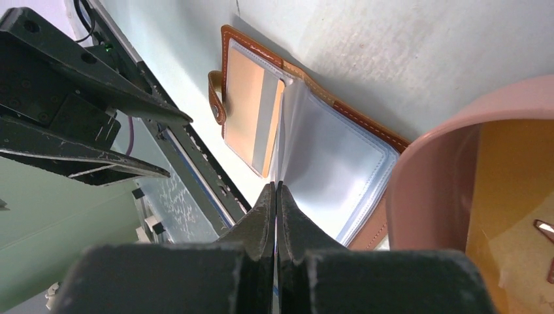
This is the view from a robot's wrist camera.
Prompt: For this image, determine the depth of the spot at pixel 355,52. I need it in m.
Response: Roughly 0.131 metres.

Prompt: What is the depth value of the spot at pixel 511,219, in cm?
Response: Roughly 9.0 centimetres.

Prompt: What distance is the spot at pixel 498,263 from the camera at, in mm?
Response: Roughly 97 millimetres.

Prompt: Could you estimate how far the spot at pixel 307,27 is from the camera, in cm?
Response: Roughly 14.7 centimetres.

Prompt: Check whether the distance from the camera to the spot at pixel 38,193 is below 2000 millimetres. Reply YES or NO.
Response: YES.

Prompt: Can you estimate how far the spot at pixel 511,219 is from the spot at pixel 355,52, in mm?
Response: Roughly 89 millimetres.

